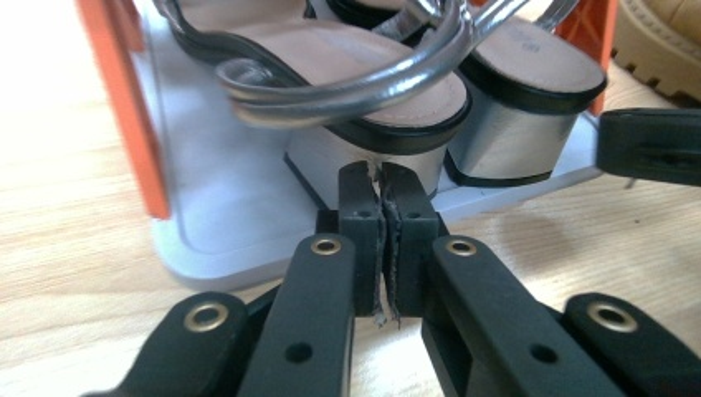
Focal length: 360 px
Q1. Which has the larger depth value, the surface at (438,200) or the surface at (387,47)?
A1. the surface at (438,200)

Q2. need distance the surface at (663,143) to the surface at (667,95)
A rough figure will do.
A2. 17 centimeters

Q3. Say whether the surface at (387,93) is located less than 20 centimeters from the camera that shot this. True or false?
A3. true

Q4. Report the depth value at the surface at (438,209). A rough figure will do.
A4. 15 centimeters

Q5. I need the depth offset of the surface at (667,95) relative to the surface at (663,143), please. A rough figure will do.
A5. 12 centimeters

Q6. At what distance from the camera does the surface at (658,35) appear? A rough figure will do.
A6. 25 centimeters

